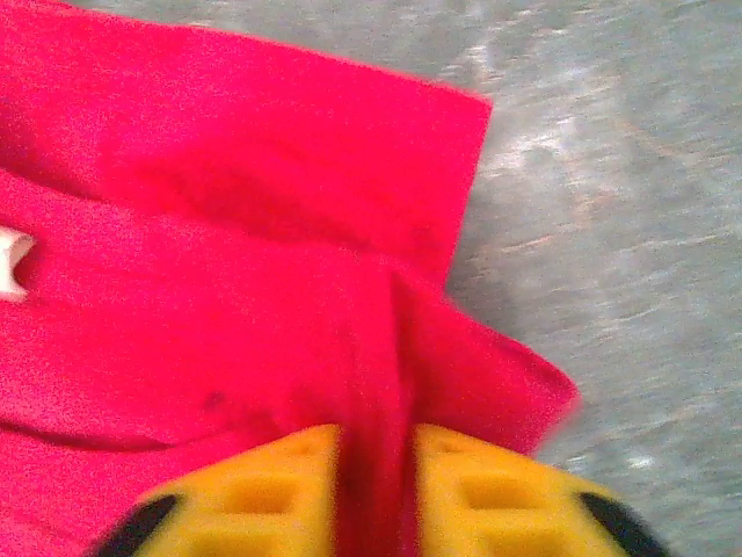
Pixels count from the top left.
Input: how far do the fingers have to go forward to get to the red cloth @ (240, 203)
In inches, please.
Output: Approx. 1.9 in.
Input: What left-right shift would put the TCP in line with the small white tag, in inches?
Output: 3.7 in left.
Input: Where does the red cloth sit laterally compared with the fingertips, in inches?
Output: 1.5 in left.
